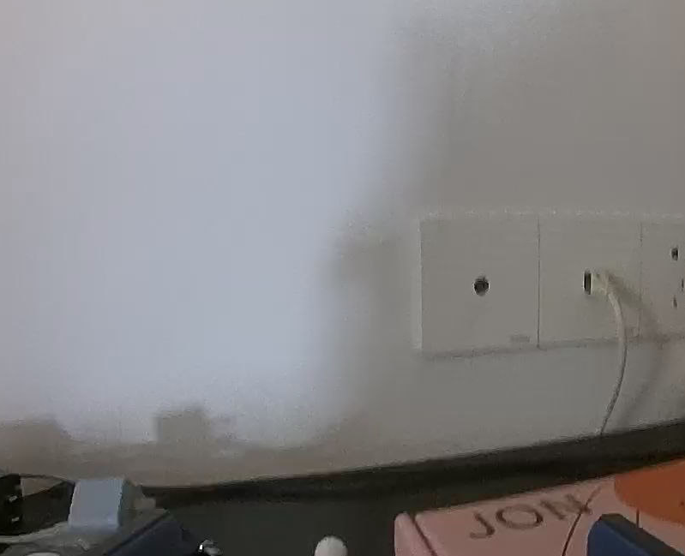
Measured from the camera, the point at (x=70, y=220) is 0.38 metres away.
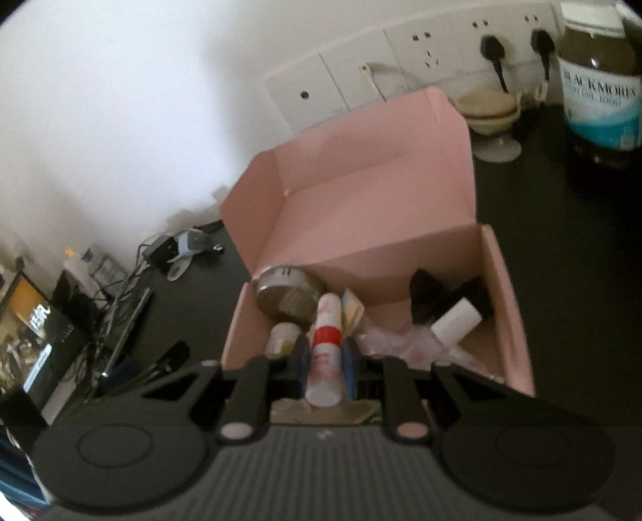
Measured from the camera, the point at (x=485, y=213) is 0.22 metres away.
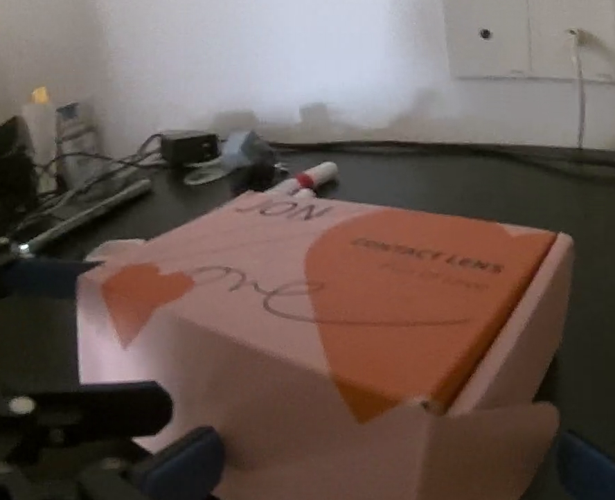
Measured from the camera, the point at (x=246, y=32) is 0.57 metres away.
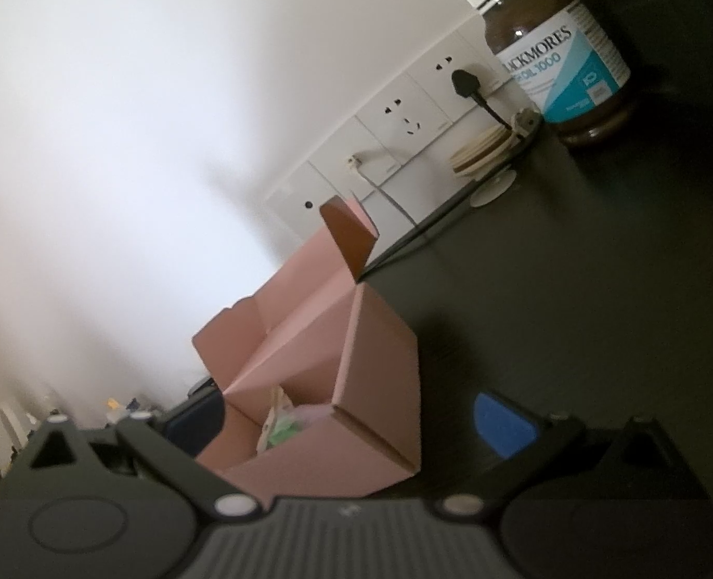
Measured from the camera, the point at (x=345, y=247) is 0.27 metres away.
